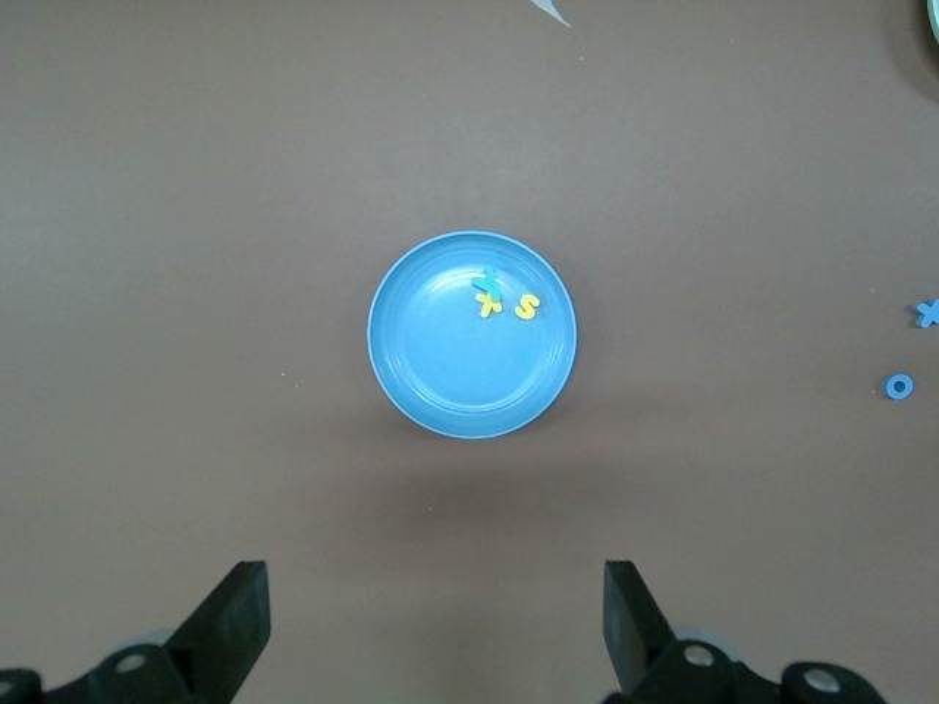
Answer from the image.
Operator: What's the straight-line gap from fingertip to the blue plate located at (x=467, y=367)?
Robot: The blue plate located at (x=467, y=367) sits 0.397 m from the gripper's fingertips.
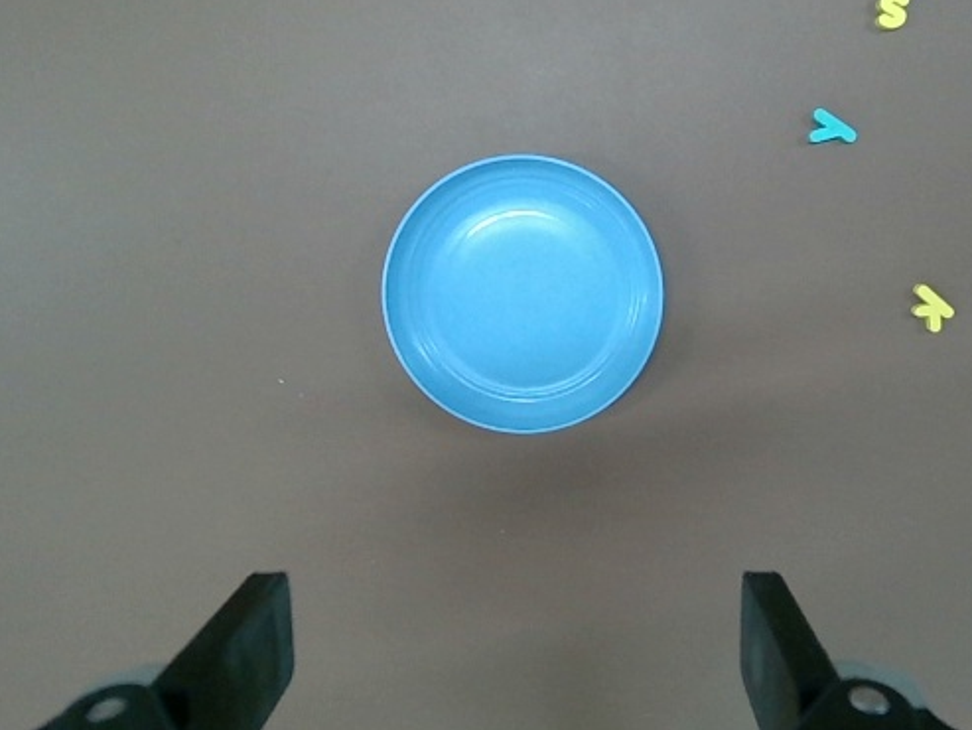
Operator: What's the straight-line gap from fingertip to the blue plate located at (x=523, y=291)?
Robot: The blue plate located at (x=523, y=291) sits 0.395 m from the gripper's fingertips.
